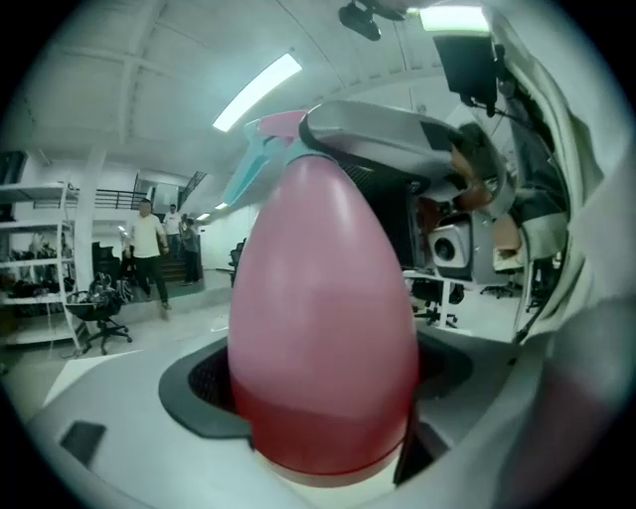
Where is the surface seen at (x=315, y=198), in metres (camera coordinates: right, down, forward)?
(-0.002, -0.023, 0.059)

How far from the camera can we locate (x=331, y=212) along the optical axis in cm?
5.7

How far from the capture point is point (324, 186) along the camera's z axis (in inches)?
2.42

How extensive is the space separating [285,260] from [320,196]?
0.03 metres

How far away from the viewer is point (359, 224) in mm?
57

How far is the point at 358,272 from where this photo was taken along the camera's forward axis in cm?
5.0

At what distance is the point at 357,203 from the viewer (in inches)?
2.46

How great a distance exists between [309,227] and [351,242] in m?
0.02

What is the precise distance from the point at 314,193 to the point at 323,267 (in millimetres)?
32

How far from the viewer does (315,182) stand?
6.2 centimetres

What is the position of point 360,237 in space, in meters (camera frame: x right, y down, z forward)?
(0.015, -0.006, 0.055)

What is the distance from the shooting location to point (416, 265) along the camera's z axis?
0.10 meters

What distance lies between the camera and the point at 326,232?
5.4cm

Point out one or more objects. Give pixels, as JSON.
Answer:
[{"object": "bottle", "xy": [323, 327]}]
